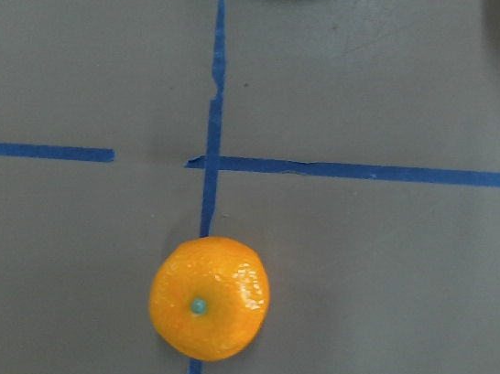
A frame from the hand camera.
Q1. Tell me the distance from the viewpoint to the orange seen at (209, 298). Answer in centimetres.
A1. About 24.0 cm

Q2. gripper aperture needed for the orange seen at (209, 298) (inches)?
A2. About 2.7 in

